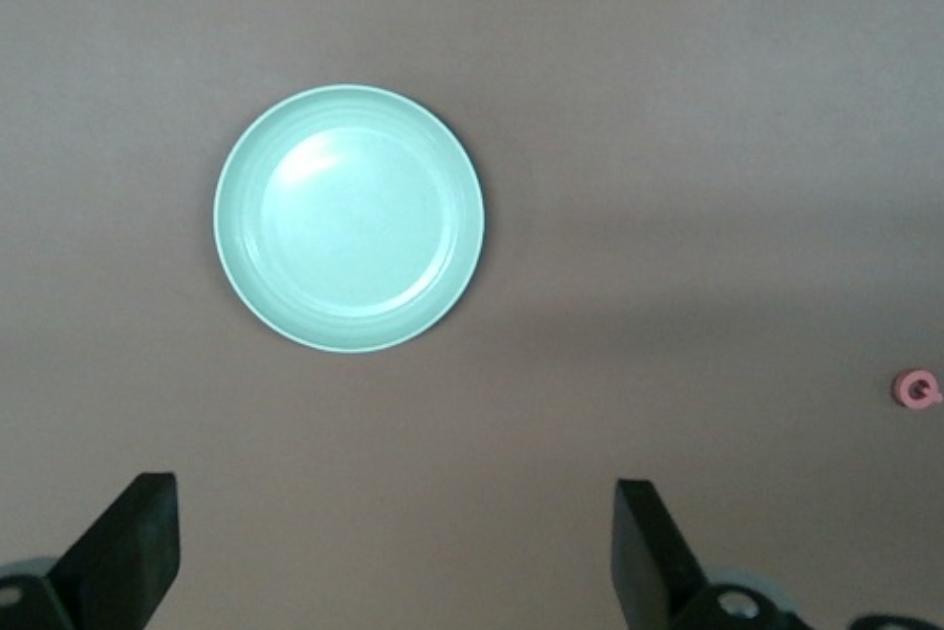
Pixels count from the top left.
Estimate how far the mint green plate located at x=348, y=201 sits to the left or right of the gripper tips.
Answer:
Left by 64mm.
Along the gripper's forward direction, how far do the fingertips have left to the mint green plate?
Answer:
409mm.
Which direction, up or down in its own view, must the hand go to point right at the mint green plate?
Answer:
Up.
